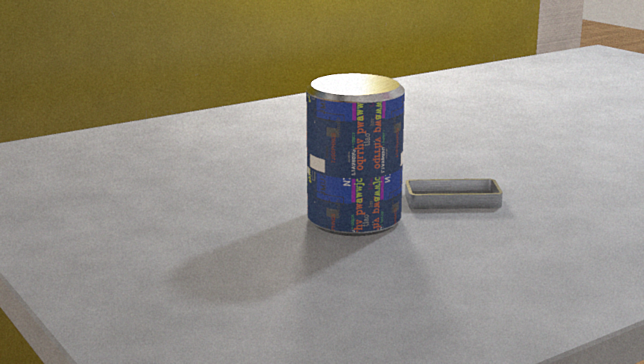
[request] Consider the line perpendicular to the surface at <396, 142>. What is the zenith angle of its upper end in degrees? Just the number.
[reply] 90
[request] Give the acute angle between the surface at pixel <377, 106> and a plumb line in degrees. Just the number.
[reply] 0
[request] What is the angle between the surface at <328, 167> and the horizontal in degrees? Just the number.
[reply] 90
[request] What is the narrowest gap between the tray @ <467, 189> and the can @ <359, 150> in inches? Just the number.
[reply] 0.6
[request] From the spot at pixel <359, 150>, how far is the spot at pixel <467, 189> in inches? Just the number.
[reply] 6.0
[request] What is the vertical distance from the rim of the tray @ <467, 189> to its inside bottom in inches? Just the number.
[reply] 0.4
